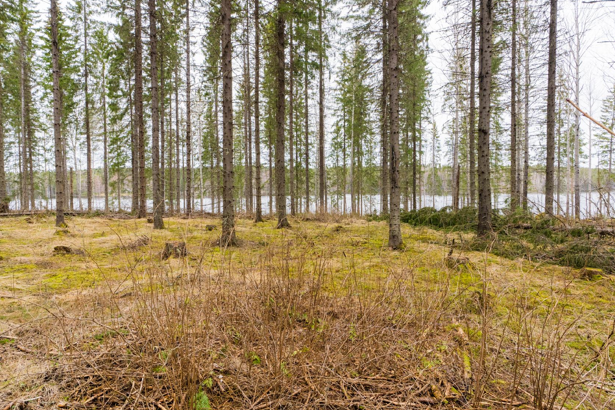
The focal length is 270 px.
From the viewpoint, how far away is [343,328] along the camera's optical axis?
2553mm

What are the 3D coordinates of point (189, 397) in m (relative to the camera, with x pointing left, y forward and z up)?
(0.73, 1.70, -1.19)

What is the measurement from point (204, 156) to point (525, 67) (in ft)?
77.9

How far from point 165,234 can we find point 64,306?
18.1 feet

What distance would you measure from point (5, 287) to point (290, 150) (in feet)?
39.3

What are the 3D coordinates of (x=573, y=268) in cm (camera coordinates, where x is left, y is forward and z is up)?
(-474, 506, -112)

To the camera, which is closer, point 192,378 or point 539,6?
point 192,378

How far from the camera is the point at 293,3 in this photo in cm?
960

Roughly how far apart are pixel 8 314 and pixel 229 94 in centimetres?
567

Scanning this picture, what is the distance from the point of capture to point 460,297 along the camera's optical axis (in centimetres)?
317

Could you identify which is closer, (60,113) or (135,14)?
(60,113)

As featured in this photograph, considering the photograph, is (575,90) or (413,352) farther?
(575,90)

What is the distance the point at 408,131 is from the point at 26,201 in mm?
25850

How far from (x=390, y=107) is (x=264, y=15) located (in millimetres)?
4401

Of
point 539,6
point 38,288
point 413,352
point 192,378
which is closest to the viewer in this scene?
point 192,378

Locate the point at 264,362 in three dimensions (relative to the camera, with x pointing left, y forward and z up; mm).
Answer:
(349, 2199, -1250)

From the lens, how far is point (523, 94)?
17.7m

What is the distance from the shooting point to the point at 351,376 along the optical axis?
7.12 feet

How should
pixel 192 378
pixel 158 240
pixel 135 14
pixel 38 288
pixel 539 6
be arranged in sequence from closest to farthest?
1. pixel 192 378
2. pixel 38 288
3. pixel 158 240
4. pixel 539 6
5. pixel 135 14

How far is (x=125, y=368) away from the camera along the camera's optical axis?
2.07 metres

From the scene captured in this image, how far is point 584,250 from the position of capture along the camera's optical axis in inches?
204

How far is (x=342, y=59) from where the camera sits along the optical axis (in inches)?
747

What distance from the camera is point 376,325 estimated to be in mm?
2519
